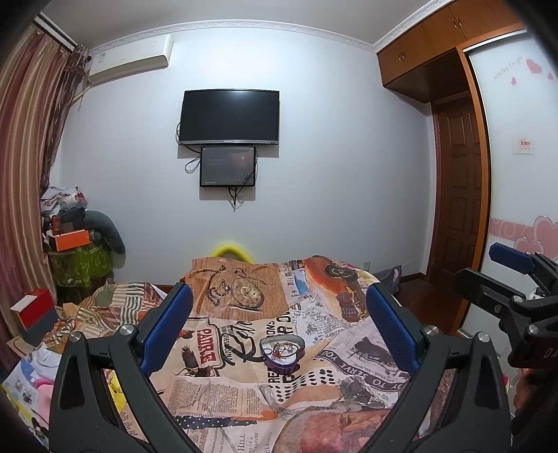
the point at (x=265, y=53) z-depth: 139 cm
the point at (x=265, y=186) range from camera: 159 cm
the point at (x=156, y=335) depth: 7 cm
